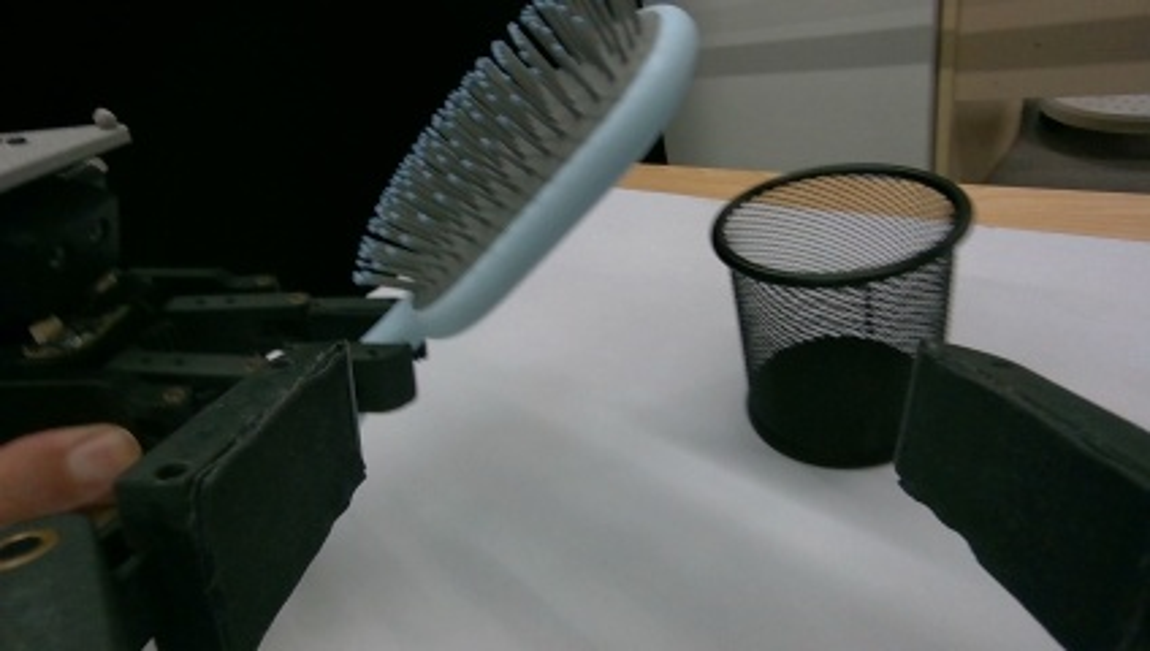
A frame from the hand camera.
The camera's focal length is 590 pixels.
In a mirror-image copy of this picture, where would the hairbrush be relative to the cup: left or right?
Right
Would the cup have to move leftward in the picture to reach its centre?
Yes
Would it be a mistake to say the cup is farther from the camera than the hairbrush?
No
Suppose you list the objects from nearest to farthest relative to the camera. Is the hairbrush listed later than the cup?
No
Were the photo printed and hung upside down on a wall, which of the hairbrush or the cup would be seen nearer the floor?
The hairbrush
